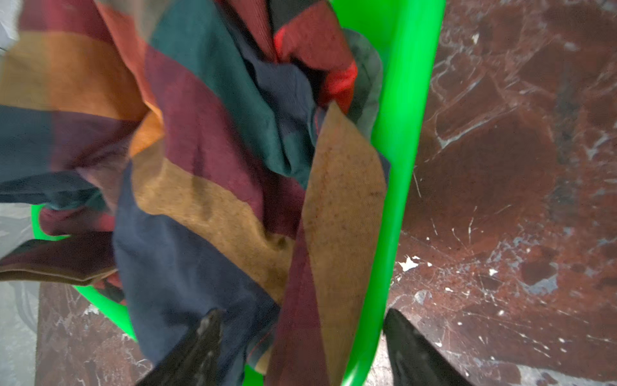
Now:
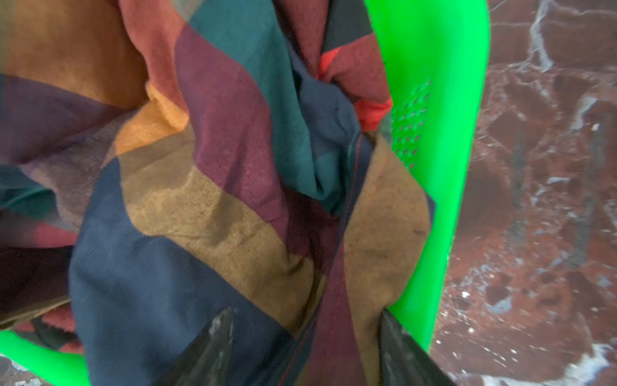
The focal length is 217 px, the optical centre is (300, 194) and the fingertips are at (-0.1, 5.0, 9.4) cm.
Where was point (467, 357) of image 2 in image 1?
[496, 342]
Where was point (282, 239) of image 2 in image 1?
[257, 216]
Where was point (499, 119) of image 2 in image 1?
[535, 57]
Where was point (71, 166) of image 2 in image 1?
[109, 170]
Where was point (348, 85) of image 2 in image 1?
[306, 60]
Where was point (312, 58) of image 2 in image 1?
[264, 43]
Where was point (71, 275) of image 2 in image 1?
[115, 246]
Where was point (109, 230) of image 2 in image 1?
[128, 213]
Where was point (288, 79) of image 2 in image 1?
[239, 69]
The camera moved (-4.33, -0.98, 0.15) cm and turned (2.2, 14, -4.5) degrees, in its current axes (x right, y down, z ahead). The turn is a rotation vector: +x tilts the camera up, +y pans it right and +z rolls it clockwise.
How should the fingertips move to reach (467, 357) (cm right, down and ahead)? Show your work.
Match in image 1: (496, 342)
Lens distortion: small
Without the rotation = (496, 342) rotated by (-2.2, -14, 4.5) degrees = (409, 341)
Parallax in x = 409 − 467 = -58 px
Pixels from centre = 409 − 300 = 109 px
Depth = (focal length × move right − pixels from centre × move ahead) / parallax = (217 × (-4.33) − 109 × 0.15) / (-58) = (-939.61 − 16.35) / (-58) = -955.96 / (-58) = 16.5 cm
Right of the camera ≈ 12.7 cm
Down from the camera ≈ 11.6 cm
Offset = (right, down, depth) − fingertips = (12.7, 11.6, 16.5) − (-0.1, 5.0, 9.4) = (12.8, 6.6, 7.1) cm
Between the fingers? no
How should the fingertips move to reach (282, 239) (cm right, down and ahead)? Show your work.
Match in image 1: (257, 216)
Lens distortion: small
Without the rotation = (257, 216) rotated by (-2.2, -14, 4.5) degrees = (195, 221)
Parallax in x = 195 − 282 = -87 px
Pixels from centre = 195 − 300 = -105 px
Depth = (focal length × move right − pixels from centre × move ahead) / parallax = (217 × (-4.33) − (-105) × 0.15) / (-87) = (-939.61 − (-15.75)) / (-87) = -923.86 / (-87) = 10.6 cm
Right of the camera = (x − centre x) × depth / focal length = (282 − 300) × 10.6 / 217 = -0.9 cm
Down from the camera = (y − centre y) × depth / focal length = (239 − 194) × 10.6 / 217 = 2.2 cm
Offset = (right, down, depth) − fingertips = (-0.9, 2.2, 10.6) − (-0.1, 5.0, 9.4) = (-0.8, -2.8, 1.2) cm
Between the fingers? no
